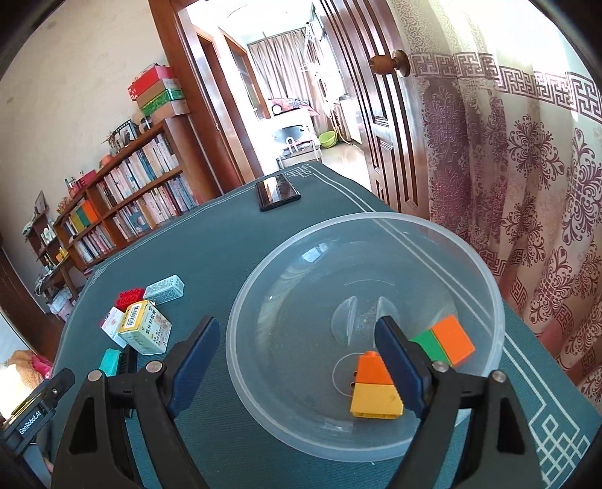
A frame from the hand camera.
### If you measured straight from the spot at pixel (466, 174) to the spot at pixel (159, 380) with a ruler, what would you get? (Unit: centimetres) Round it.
They're about 53 cm apart.

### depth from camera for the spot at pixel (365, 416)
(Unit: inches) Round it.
4 in.

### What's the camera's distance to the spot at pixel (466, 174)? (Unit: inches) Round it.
Its depth is about 14 in.

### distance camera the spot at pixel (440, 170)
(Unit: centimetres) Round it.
37 cm, roughly.

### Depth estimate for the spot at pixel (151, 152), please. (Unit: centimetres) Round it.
Somewhere near 97 cm.

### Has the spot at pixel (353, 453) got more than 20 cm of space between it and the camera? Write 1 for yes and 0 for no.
0

